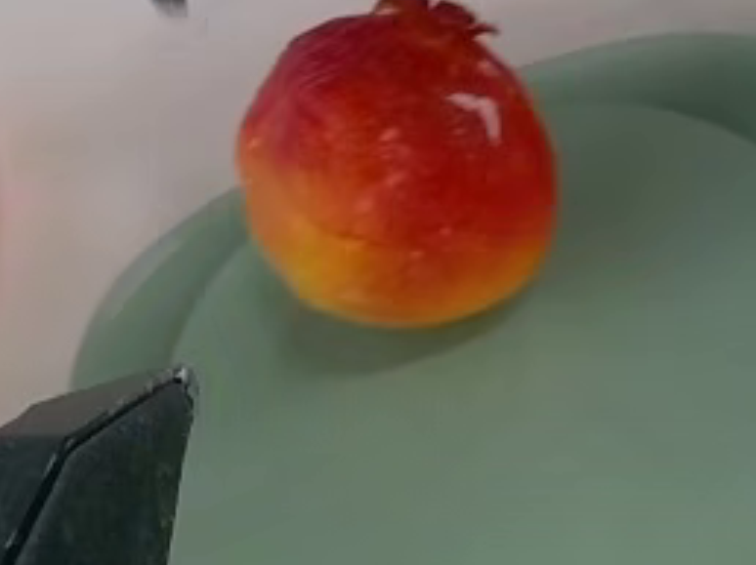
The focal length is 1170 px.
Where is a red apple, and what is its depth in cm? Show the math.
Position in the image: (402, 171)
Edge pixels: (320, 24), (467, 318)
Size in the image = sqrt((467 - 320)^2 + (318 - 24)^2) = 329 px
True size: about 6.7 cm
Distance from the camera = focal length * true size / size in the image = 1170 * 6.7 / 329 = 23.8 cm
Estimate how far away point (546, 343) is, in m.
0.253
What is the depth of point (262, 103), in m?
0.235
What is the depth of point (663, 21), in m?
0.322
